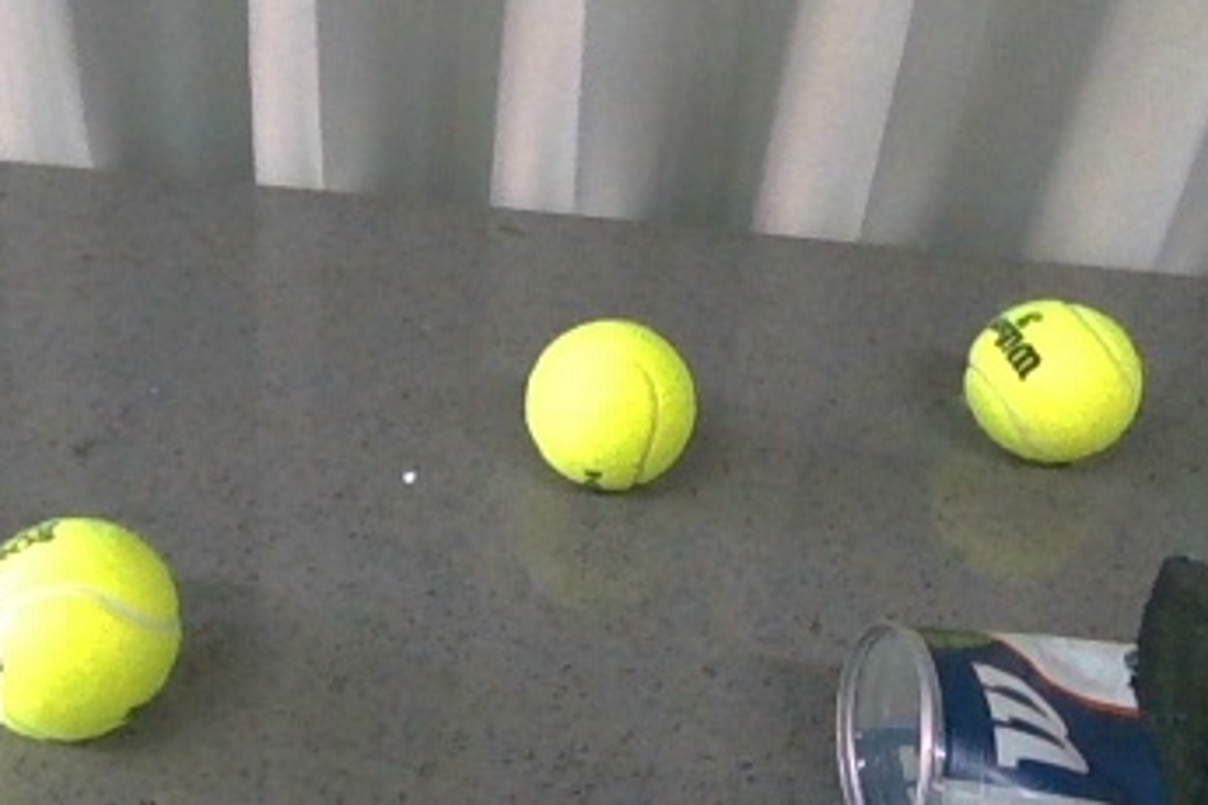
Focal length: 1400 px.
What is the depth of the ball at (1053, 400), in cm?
57.4
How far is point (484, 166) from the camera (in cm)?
76.1
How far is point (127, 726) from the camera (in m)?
0.439
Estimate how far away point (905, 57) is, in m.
0.696
